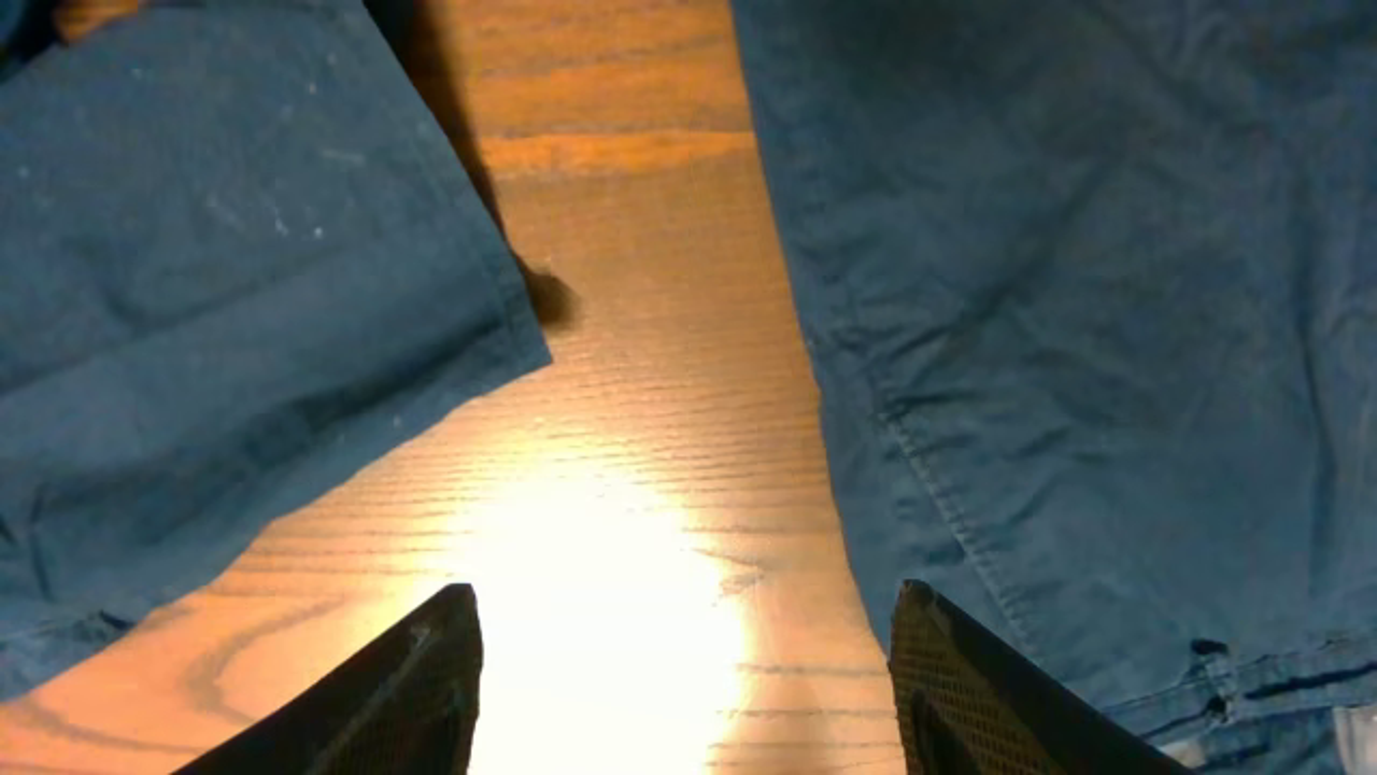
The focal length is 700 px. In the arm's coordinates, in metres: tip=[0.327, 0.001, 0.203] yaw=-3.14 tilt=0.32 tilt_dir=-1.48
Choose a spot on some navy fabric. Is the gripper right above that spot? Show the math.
Navy fabric: pixel (265, 304)
Spot straight below the gripper: (698, 413)
Gap right in the image ≈ -0.192 m
Gap up in the image ≈ 0.046 m
Image right, in the arm's axes = (cos(yaw), sin(yaw)) = (cos(-3.14), sin(-3.14)) = (-1.000, -0.002)
Image up, in the arm's axes = (-sin(yaw), cos(yaw)) = (0.002, -1.000)
Move = gap right · image right + gap up · image up = -0.192 · (-1.000, -0.002) + 0.046 · (0.002, -1.000) = (0.192, -0.046) m
Goal = tip + move = (0.327, 0.001) + (0.192, -0.046) = (0.519, -0.045) m
Length of the move = √(0.192² + (-0.046)²) = 0.197 m
Lined up (within 0.02 m)? 0.197 ≥ 0.02, so no
